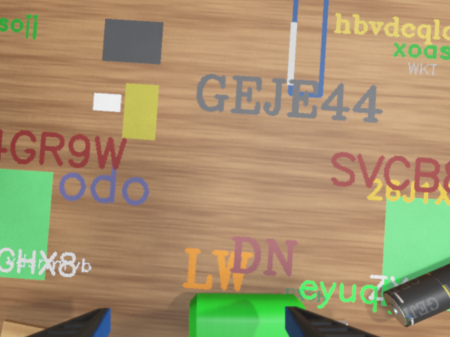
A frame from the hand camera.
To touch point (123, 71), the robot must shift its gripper 3 cm left, 9 cm up and 3 cm forward.
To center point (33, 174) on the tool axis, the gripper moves 7 cm left and 5 cm up.
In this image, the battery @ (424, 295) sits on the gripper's right.
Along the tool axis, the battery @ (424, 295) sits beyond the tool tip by 2 cm.
